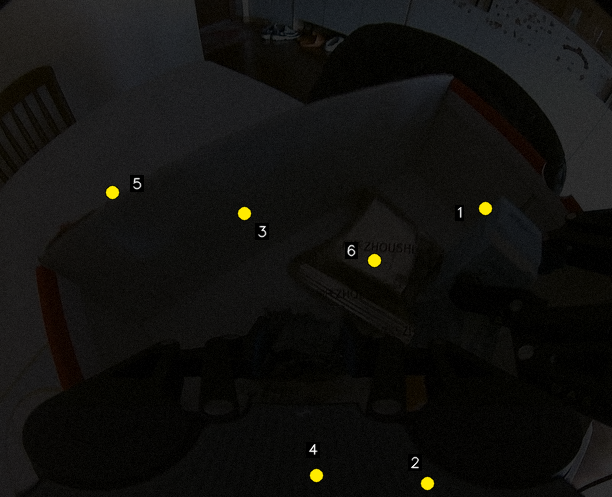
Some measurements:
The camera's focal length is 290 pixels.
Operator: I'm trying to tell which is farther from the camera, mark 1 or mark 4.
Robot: That would be mark 1.
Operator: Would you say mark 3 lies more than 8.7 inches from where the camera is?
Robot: nope
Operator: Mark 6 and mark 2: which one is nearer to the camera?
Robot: Mark 2, it seems.
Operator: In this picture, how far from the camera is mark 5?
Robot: I'd estimate 9.3 inches.
